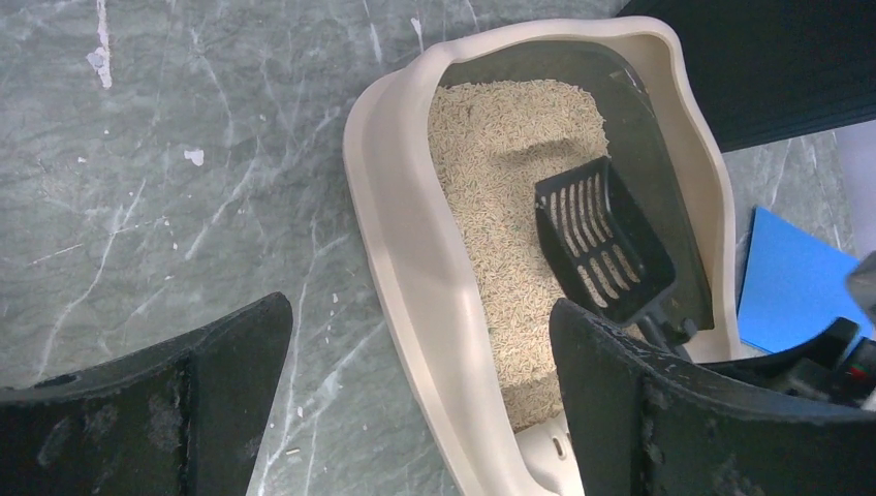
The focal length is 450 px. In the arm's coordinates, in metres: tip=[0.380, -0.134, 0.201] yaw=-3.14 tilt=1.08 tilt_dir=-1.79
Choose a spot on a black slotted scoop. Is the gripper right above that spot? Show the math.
Black slotted scoop: at (609, 260)
Going straight down, the gripper lands at: (327, 308)
Offset right in the picture ≈ 0.204 m
Offset up in the picture ≈ 0.040 m
Picture right, in the arm's axes = (cos(yaw), sin(yaw)) = (cos(-3.14), sin(-3.14)) = (-1.000, -0.002)
Picture up, in the arm's axes = (-sin(yaw), cos(yaw)) = (0.002, -1.000)
Move = offset right × picture right + offset up × picture up = 0.204 × (-1.000, -0.002) + 0.040 × (0.002, -1.000) = (-0.204, -0.040) m
Goal = tip + move = (0.380, -0.134) + (-0.204, -0.040) = (0.176, -0.174) m
Distance to move = √((-0.204)² + (-0.040)²) = 0.208 m
Lined up (within 0.02 m)? 0.208 ≥ 0.02, so no
